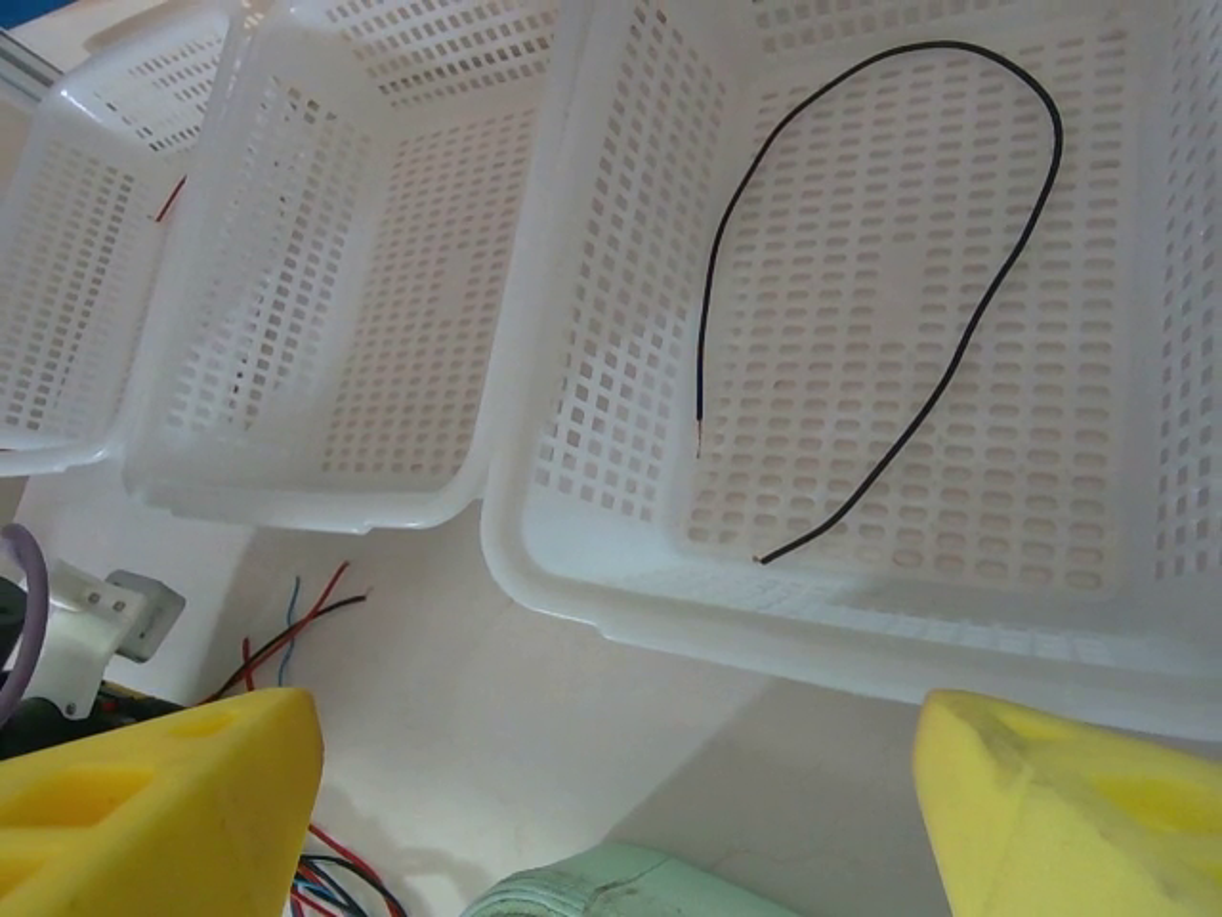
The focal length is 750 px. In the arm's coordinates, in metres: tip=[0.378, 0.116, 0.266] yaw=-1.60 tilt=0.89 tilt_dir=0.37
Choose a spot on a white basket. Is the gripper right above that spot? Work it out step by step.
White basket: at (1033, 554)
Spot straight below the gripper: (881, 721)
Error right in the image ≈ 0.065 m
Error up in the image ≈ 0.062 m
Image right, in the arm's axes = (cos(yaw), sin(yaw)) = (cos(-1.60), sin(-1.60)) = (-0.029, -1.000)
Image up, in the arm's axes = (-sin(yaw), cos(yaw)) = (1.000, -0.029)
Move = error right * image right + error up * image up = 0.065 * (-0.029, -1.000) + 0.062 * (1.000, -0.029) = (0.060, -0.067) m
Target = tip + move = (0.378, 0.116) + (0.060, -0.067) = (0.438, 0.049) m
Length of the move = sqrt(0.060^2 + (-0.067)^2) = 0.090 m
Lined up (within 0.02 m)? 0.090 >= 0.02, so no
